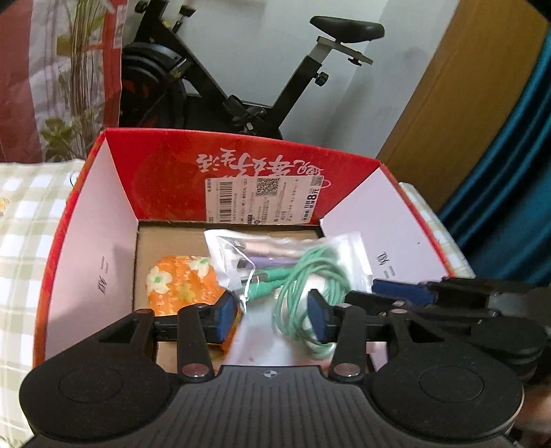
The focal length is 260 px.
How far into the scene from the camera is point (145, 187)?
0.235 metres

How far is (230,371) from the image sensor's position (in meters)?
0.060

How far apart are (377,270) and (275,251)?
165 millimetres

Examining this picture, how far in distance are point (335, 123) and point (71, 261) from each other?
1.223 meters

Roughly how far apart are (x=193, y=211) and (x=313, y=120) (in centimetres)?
107.5

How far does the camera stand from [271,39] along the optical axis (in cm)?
86.6

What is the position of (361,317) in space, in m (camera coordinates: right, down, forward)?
(0.035, 0.032, 0.093)

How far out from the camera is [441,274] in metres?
0.203

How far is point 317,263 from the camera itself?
14.9 centimetres

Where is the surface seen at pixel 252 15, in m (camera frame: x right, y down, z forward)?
(-0.081, -0.910, 0.780)

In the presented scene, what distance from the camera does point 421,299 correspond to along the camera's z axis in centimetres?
16.8

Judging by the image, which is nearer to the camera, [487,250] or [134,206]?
[134,206]

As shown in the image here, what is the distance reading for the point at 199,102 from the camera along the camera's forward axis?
2.811ft

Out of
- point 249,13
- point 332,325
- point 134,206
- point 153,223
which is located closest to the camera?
point 332,325

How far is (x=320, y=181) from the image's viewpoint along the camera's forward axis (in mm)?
286

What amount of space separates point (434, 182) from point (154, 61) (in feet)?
3.335

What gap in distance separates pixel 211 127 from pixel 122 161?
818mm

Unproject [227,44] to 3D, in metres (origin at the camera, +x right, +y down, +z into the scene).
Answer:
(-0.191, -0.812, 0.871)

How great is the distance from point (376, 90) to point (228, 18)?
0.679m

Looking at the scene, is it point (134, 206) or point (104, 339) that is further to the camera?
point (134, 206)

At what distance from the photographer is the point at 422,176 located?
66.8 centimetres

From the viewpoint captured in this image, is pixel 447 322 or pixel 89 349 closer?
pixel 89 349

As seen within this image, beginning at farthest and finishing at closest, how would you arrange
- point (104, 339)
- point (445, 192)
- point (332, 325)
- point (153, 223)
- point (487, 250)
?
point (445, 192) → point (487, 250) → point (153, 223) → point (332, 325) → point (104, 339)
